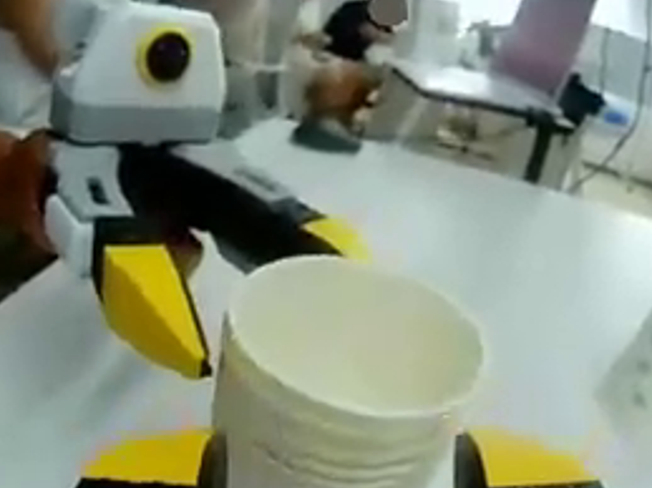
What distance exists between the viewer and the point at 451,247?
517 millimetres

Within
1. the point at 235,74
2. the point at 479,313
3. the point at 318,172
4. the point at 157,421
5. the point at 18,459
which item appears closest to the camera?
the point at 18,459

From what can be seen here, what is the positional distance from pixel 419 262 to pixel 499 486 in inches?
15.42

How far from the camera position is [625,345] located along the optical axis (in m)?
0.400

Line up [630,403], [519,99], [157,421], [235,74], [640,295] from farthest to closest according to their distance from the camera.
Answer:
[235,74]
[519,99]
[640,295]
[630,403]
[157,421]

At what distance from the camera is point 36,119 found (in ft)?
3.473

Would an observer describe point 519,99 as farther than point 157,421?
Yes

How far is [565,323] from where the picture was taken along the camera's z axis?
42.0 centimetres

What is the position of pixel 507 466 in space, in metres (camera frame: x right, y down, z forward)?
(0.035, 0.044, 0.094)

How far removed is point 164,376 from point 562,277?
1.297 ft

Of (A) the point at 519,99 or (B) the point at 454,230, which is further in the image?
(A) the point at 519,99

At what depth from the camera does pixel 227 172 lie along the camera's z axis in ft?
0.736

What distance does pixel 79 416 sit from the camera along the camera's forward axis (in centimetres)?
23.7

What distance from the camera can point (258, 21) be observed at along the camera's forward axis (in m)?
1.696

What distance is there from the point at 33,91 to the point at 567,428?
46.02 inches

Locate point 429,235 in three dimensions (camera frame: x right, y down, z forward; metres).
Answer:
(0.105, -0.008, 0.536)

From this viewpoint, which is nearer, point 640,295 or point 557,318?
point 557,318

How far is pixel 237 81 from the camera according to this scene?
5.614 feet

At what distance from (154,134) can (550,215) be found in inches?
23.60

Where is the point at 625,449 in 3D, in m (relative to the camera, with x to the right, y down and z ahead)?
(0.188, 0.135, 0.283)

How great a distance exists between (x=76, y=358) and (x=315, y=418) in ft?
0.696

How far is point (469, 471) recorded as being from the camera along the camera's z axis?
0.101 metres

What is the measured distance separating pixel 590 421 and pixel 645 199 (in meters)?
4.602
